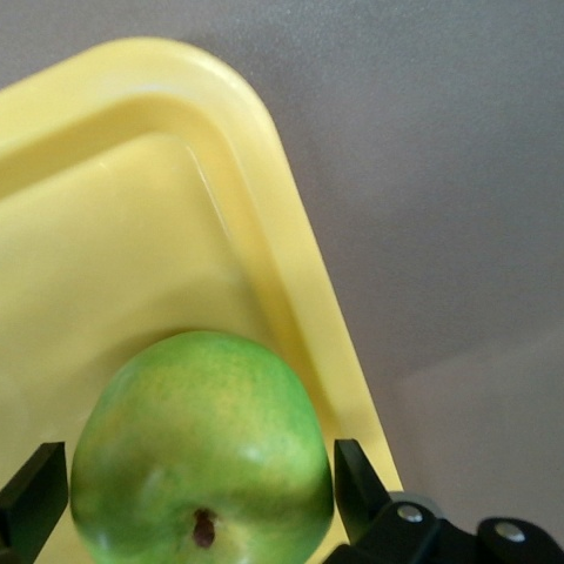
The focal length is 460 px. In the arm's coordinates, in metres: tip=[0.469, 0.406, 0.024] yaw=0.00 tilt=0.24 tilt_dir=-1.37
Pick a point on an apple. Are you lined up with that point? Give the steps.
Apple: at (206, 458)
Spot straight below the gripper: (200, 449)
Error right in the image ≈ 0.003 m
Error up in the image ≈ 0.028 m
Image right, in the arm's axes = (cos(yaw), sin(yaw)) = (cos(0.00), sin(0.00)) = (1.000, 0.000)
Image up, in the arm's axes = (-sin(yaw), cos(yaw)) = (0.000, 1.000)
Move = error right × image right + error up × image up = 0.003 × (1.000, 0.000) + 0.028 × (0.000, 1.000) = (0.003, 0.028) m
Target = tip + move = (0.469, 0.406) + (0.003, 0.028) = (0.472, 0.434) m
Length of the move = √(0.003² + 0.028²) = 0.028 m
Lined up (within 0.02 m)? 0.028 ≥ 0.02, so no
